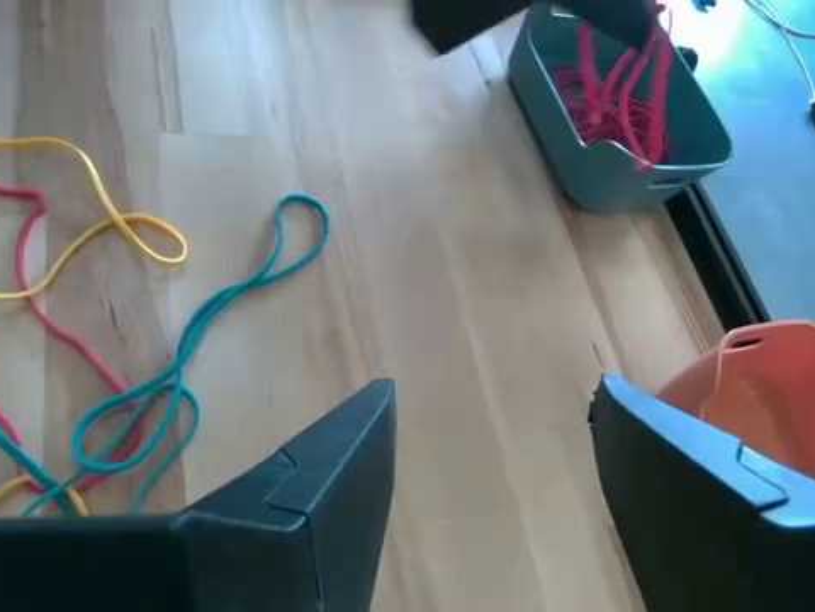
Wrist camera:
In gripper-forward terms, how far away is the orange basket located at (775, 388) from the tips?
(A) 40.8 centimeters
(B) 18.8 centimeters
(B)
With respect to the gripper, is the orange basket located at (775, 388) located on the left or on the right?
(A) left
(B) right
(B)
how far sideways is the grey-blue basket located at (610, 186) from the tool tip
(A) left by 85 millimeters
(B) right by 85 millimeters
(B)
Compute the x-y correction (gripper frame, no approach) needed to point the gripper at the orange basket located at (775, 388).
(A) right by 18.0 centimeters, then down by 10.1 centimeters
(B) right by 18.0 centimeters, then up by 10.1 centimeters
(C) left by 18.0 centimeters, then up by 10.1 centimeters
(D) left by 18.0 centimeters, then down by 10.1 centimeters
(A)
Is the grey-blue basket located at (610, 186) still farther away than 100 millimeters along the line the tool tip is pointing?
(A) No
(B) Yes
(B)
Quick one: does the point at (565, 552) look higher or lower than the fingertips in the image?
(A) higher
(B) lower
(B)
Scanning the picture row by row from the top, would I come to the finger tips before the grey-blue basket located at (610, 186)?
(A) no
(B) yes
(A)
